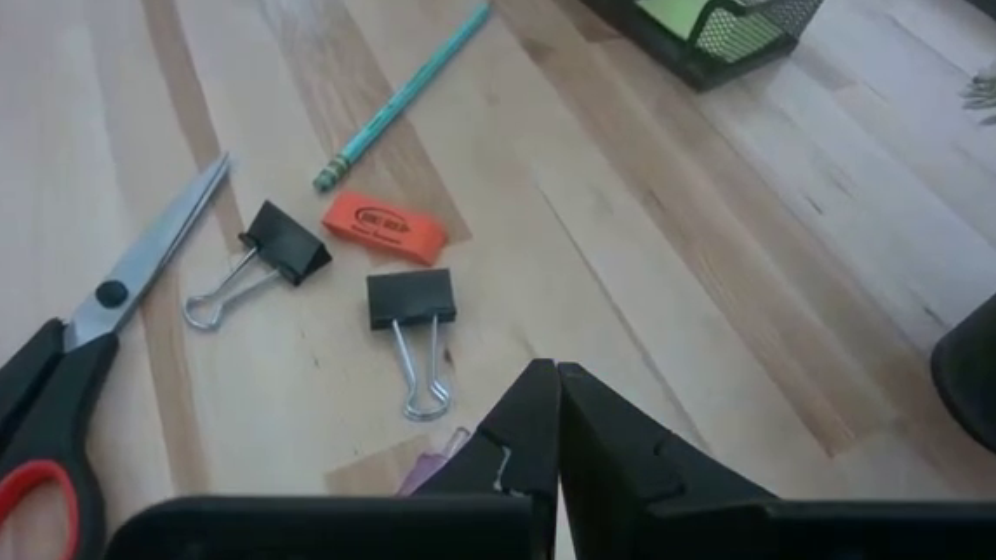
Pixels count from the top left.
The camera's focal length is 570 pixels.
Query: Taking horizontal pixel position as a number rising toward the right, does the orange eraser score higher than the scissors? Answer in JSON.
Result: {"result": "yes"}
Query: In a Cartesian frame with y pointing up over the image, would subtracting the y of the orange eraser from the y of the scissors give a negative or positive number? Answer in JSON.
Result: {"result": "negative"}
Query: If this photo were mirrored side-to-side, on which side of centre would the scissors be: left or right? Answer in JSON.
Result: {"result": "right"}
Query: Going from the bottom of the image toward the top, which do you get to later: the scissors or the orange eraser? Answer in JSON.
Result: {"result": "the orange eraser"}
